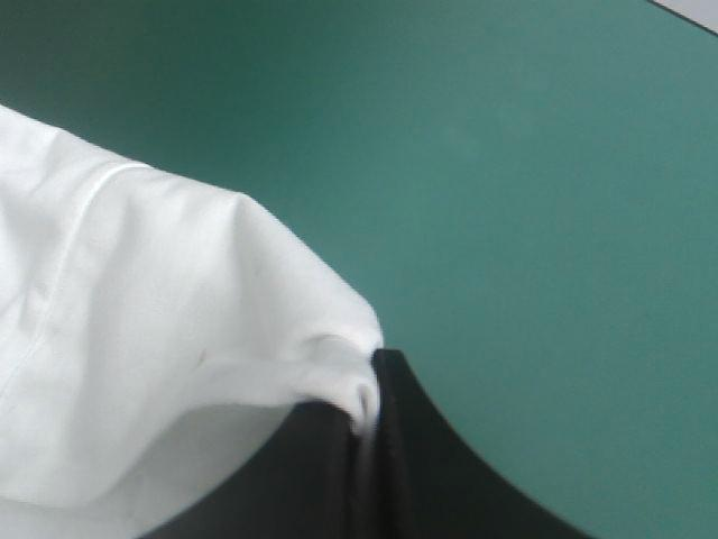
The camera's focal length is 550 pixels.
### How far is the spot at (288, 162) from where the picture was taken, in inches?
Around 8.6 inches

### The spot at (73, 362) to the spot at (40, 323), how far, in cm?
Around 1.6 centimetres

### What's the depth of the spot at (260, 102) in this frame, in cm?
Around 22.3 centimetres

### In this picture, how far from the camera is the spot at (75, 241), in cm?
Around 17.9 centimetres

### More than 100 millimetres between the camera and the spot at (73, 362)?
Yep

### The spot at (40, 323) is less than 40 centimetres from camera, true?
Yep

